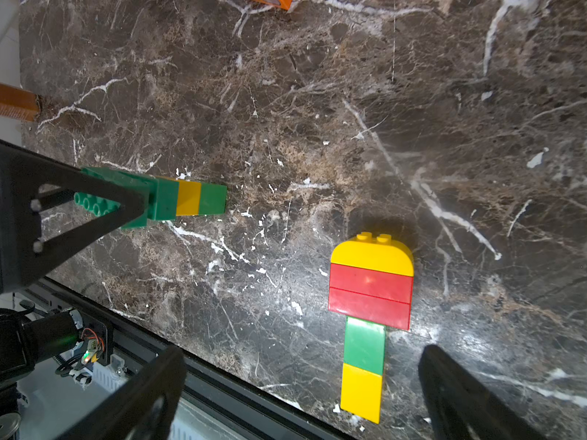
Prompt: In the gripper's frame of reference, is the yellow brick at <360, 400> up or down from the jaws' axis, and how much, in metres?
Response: It's 0.126 metres down.

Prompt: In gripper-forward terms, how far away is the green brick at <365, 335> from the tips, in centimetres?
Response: 7.5 centimetres along the approach axis.

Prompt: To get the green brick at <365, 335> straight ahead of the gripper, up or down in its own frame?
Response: Shift down.

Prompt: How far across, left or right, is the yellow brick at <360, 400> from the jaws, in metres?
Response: 0.047 metres to the right.

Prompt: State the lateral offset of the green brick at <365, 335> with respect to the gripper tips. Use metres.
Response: Just about 0.049 metres to the right.

